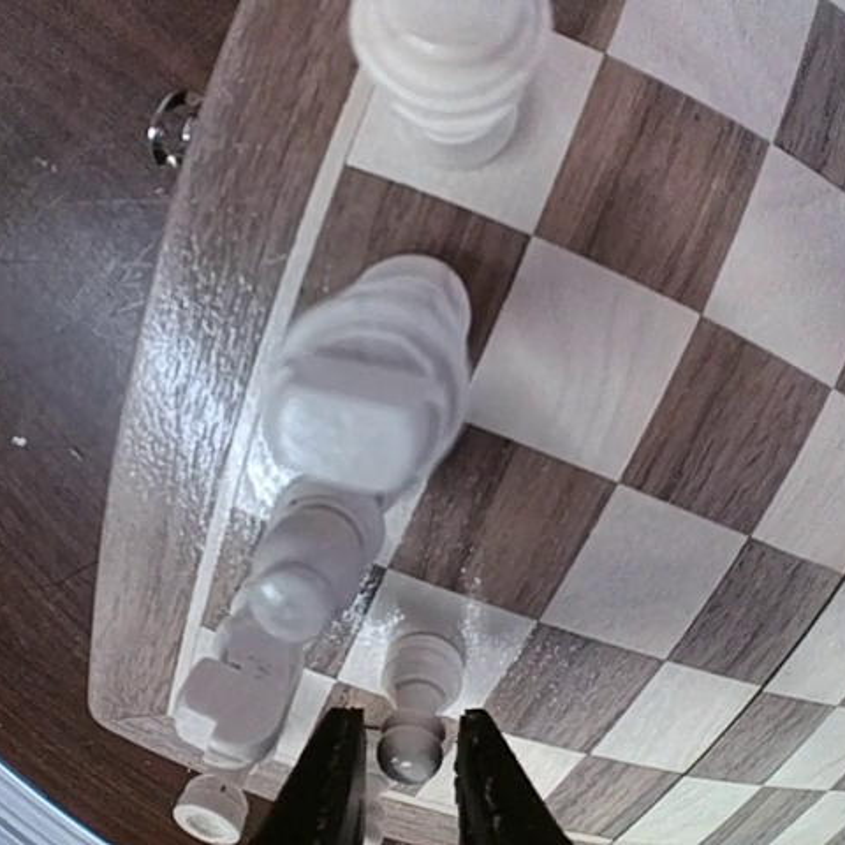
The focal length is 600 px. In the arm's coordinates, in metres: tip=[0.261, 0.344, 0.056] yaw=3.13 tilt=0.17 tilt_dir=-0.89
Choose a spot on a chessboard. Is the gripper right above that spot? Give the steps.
Chessboard: pixel (678, 536)
Going straight down, the gripper lands at: (405, 737)
Gap right in the picture ~ 0.047 m
Gap up in the picture ~ 0.030 m
Picture right, in the arm's axes = (cos(yaw), sin(yaw)) = (cos(3.13), sin(3.13)) = (-1.000, 0.012)
Picture up, in the arm's axes = (-sin(yaw), cos(yaw)) = (-0.012, -1.000)
Move = gap right * picture right + gap up * picture up = 0.047 * (-1.000, 0.012) + 0.030 * (-0.012, -1.000) = (-0.047, -0.029) m
Goal = tip + move = (0.261, 0.344) + (-0.047, -0.029) = (0.214, 0.315) m
Length of the move = sqrt((-0.047)**2 + (-0.029)**2) = 0.055 m
Lined up (within 0.02 m)? 0.055 >= 0.02, so no
